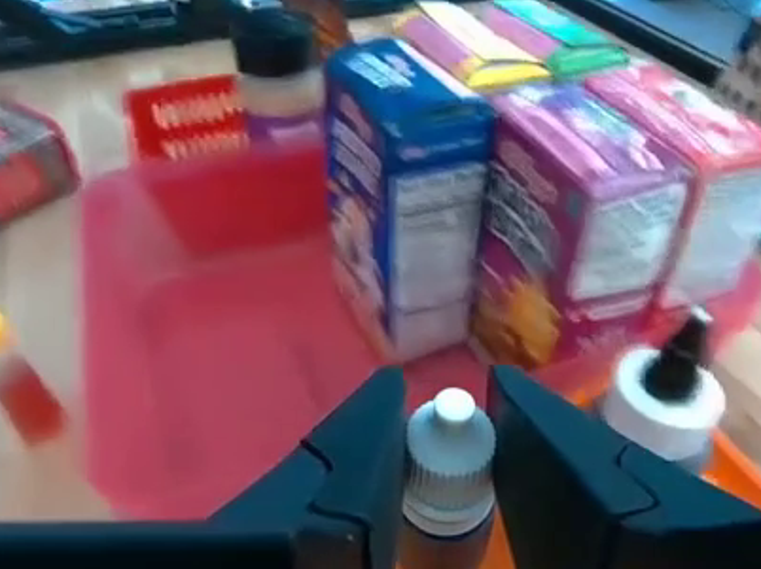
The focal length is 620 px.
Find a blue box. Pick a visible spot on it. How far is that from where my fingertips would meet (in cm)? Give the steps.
Where the fingertips would meet: at (460, 398), depth ≈ 10.9 cm
Blue box: at (400, 191), depth ≈ 22.0 cm
Ahead = object depth - fingertip depth = 22.0 - 10.9 = 11.1 cm
Right of the fingertips ≈ -1.1 cm
Down from the fingertips ≈ -5.4 cm
Straight-line distance = √(ahead² + right² + down²) = √(11.1² + (-1.1)² + (-5.4)²) = 12.4 cm
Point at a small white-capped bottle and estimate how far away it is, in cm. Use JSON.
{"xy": [445, 467], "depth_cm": 9.0}
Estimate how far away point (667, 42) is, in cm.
55.5
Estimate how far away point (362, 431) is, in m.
0.078
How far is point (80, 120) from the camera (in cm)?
47.2
